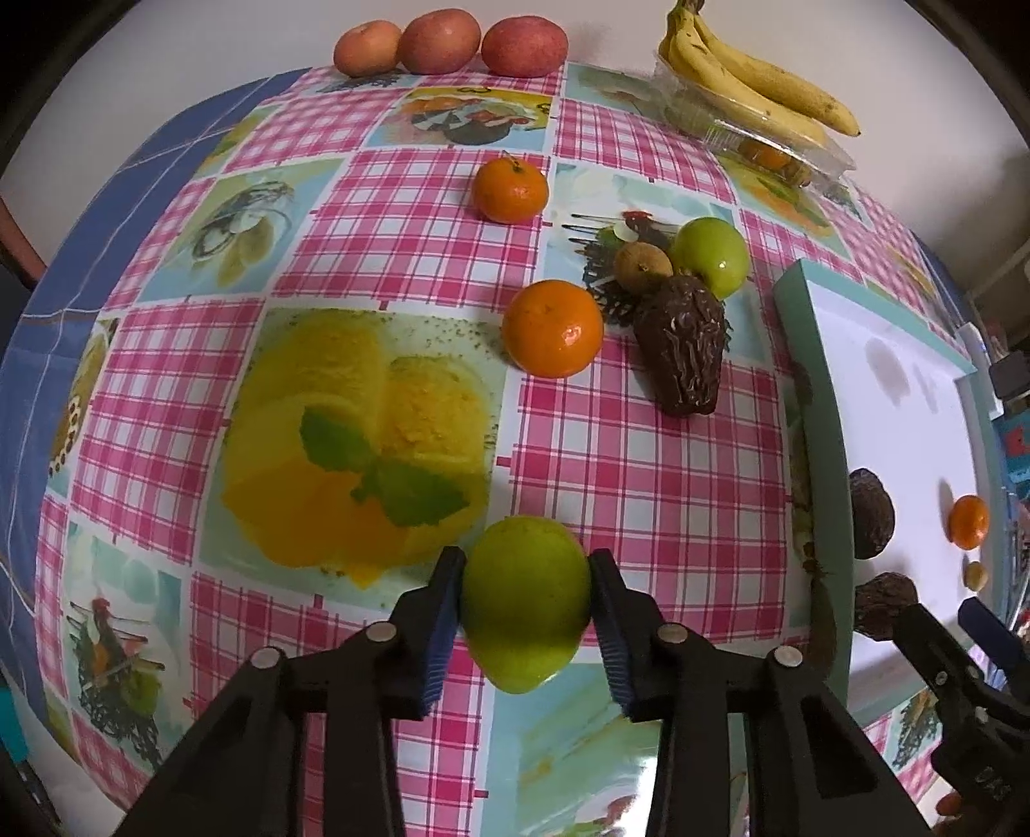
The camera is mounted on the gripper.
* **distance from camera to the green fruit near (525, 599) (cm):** 9.3
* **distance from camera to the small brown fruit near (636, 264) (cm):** 14.7
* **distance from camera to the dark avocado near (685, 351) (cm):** 13.2
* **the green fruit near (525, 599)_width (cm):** 3.4
